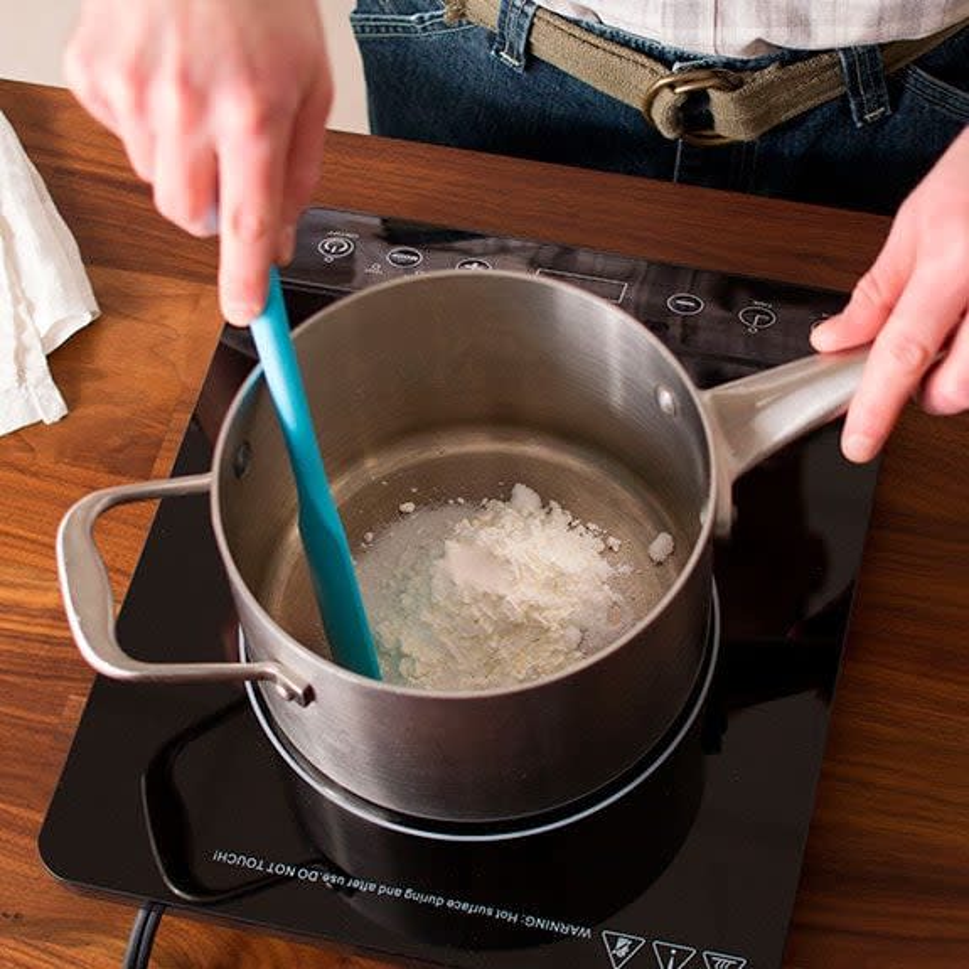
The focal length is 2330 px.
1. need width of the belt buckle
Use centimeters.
4.7 centimetres
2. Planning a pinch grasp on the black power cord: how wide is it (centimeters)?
0.9 centimetres
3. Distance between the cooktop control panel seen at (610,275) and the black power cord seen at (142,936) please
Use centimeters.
36.7 centimetres
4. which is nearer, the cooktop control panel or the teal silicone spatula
The teal silicone spatula
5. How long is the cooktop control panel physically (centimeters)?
25.0 centimetres
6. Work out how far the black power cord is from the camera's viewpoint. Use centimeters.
92.0 centimetres
